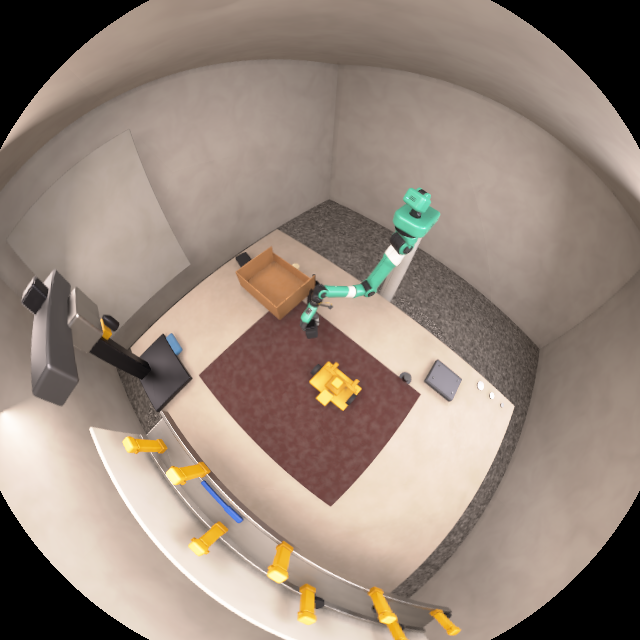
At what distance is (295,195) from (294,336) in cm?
260.1

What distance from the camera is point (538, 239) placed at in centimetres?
161.2

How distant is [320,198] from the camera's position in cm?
360.8

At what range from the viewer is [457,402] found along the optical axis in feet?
4.492

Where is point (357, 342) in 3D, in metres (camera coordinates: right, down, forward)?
(0.278, 0.167, 1.600)

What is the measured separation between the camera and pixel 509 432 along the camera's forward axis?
179.1cm

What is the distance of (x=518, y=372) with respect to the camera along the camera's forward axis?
2.185 meters

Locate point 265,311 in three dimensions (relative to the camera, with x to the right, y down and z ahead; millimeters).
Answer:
(-434, -68, 1704)

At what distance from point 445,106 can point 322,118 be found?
5.746ft

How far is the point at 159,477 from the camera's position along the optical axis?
636mm

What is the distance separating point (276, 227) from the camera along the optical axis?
328.8 centimetres

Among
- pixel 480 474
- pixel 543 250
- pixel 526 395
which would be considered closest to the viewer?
pixel 480 474

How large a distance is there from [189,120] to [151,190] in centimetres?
88.8

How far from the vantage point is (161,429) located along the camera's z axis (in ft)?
2.660

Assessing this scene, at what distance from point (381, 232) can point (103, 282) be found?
3763mm

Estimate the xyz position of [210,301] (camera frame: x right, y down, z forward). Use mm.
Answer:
(-953, -161, 1737)

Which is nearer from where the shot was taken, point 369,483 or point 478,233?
point 369,483

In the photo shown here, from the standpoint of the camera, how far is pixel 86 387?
120.0cm

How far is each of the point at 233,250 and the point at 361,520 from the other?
3367mm

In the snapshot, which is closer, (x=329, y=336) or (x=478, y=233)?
(x=329, y=336)

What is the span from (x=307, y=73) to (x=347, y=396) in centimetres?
363.2

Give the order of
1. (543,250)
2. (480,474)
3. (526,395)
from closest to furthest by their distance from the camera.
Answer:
(480,474)
(543,250)
(526,395)

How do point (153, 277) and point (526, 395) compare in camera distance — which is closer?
point (153, 277)
